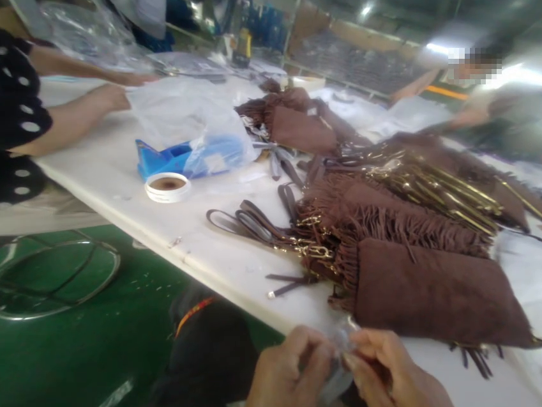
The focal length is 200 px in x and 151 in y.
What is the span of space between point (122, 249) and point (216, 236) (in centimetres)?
102.1

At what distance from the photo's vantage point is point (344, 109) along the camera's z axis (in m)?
0.867

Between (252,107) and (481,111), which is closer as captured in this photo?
(252,107)

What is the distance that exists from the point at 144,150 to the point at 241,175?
209 mm

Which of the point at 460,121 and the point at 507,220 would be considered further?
the point at 460,121

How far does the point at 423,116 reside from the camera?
1098 millimetres

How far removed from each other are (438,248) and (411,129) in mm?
1122

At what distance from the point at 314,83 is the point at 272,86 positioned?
0.817 feet

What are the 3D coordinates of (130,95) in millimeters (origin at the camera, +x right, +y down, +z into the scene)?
(-253, -261, 376)

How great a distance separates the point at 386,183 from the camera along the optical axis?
0.473 metres

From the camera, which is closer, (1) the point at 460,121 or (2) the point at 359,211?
(2) the point at 359,211

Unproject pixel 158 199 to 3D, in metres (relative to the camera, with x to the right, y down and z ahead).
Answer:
(-0.210, -0.012, 0.401)

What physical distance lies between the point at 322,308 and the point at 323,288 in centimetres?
3.7

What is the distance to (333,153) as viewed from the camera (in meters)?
0.657

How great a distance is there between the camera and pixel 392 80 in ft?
5.851

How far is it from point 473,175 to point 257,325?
1.034 meters

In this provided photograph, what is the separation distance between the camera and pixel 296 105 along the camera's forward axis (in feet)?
2.044

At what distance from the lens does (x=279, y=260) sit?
36.1cm

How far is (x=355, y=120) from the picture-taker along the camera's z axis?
890mm

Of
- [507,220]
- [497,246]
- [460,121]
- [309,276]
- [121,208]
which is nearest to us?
[309,276]

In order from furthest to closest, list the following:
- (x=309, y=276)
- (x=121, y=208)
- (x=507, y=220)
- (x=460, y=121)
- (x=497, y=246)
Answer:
1. (x=460, y=121)
2. (x=507, y=220)
3. (x=497, y=246)
4. (x=121, y=208)
5. (x=309, y=276)

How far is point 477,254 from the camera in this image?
0.340 meters

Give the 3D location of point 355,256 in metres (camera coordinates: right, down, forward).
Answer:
(0.131, 0.107, 0.302)
